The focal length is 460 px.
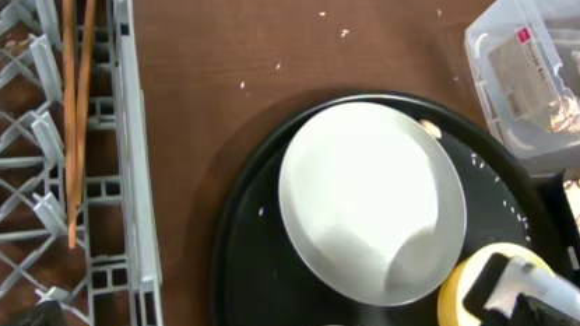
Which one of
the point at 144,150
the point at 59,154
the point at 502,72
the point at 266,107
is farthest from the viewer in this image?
the point at 502,72

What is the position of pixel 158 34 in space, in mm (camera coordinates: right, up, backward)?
(-123, 121, -426)

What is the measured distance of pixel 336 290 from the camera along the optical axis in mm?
370

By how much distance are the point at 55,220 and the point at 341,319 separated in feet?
0.78

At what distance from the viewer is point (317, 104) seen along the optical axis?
43.0 cm

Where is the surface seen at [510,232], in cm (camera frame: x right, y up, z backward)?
(22.9, -7.3, -46.8)

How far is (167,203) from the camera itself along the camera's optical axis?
37.6cm

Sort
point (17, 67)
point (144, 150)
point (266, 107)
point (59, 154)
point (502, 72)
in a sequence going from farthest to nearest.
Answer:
point (502, 72)
point (266, 107)
point (17, 67)
point (59, 154)
point (144, 150)

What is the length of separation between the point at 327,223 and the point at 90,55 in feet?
0.80

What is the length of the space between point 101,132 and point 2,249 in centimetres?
11.1

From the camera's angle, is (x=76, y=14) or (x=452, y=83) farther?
(x=452, y=83)

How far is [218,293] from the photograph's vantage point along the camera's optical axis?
1.165ft

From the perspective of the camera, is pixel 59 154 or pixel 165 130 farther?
pixel 165 130

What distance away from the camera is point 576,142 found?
44.4 cm

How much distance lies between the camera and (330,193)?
1.372 ft

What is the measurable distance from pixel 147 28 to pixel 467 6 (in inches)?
15.52

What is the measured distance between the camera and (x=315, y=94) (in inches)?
17.97

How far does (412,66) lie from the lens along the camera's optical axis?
50.9 cm

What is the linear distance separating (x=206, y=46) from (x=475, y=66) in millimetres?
310

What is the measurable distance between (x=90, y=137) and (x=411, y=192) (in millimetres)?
295

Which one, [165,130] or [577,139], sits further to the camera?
[577,139]

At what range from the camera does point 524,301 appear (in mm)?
89

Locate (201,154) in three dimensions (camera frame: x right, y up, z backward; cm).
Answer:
(-7.7, 0.7, -39.9)
